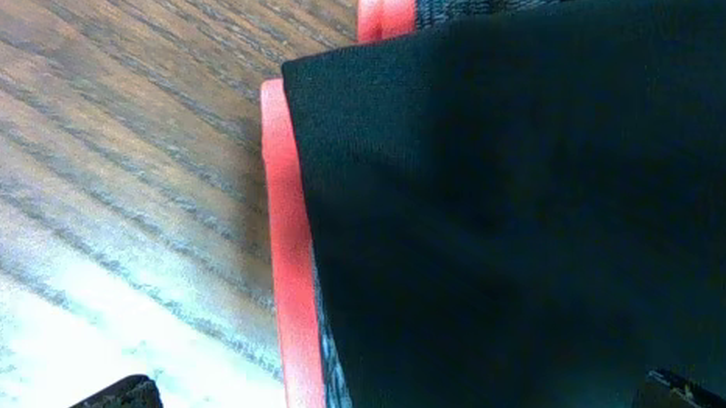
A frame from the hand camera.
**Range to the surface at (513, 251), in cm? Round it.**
13 centimeters

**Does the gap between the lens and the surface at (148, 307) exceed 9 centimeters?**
Yes

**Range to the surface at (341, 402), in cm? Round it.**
12 centimeters

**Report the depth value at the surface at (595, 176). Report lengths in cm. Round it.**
13 centimeters

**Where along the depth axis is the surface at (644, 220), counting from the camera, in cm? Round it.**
13 centimeters

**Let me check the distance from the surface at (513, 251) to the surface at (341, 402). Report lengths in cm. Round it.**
6 centimeters

